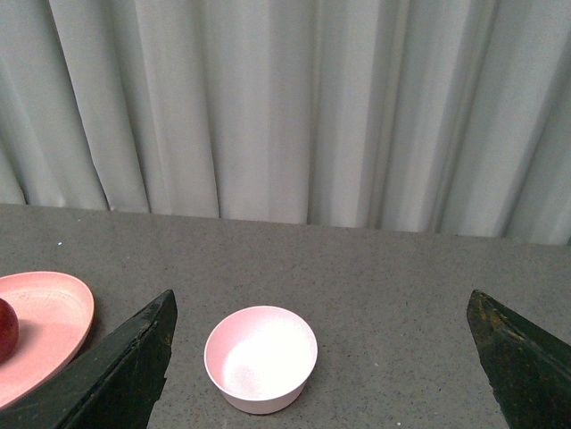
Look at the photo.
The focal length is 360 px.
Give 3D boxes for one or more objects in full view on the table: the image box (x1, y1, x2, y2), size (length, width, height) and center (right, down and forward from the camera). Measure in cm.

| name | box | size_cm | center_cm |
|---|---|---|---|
| pink bowl | [204, 306, 318, 415] | [12.3, 12.1, 4.4] | [-2.8, 16.7, 40.4] |

